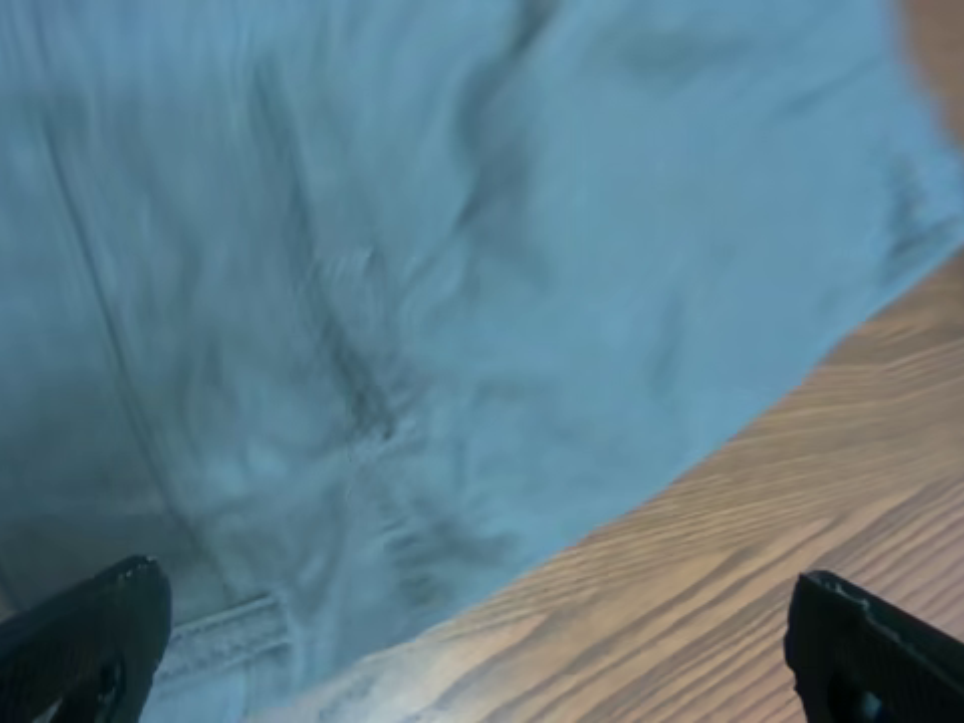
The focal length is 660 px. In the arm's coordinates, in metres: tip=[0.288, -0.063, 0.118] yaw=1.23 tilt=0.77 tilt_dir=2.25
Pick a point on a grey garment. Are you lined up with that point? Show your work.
Grey garment: at (370, 270)
Going straight down, the gripper lands at: (295, 529)
Gap right in the picture ~ 0.021 m
Gap up in the picture ~ 0.089 m
Picture right, in the arm's axes = (cos(yaw), sin(yaw)) = (cos(1.23), sin(1.23)) = (0.334, 0.942)
Picture up, in the arm's axes = (-sin(yaw), cos(yaw)) = (-0.942, 0.334)
Move = gap right * picture right + gap up * picture up = 0.021 * (0.334, 0.942) + 0.089 * (-0.942, 0.334) = (-0.077, 0.050) m
Target = tip + move = (0.288, -0.063) + (-0.077, 0.050) = (0.211, -0.013) m
Length of the move = sqrt((-0.077)**2 + 0.050**2) = 0.092 m
Lined up (within 0.02 m)? 0.092 >= 0.02, so no
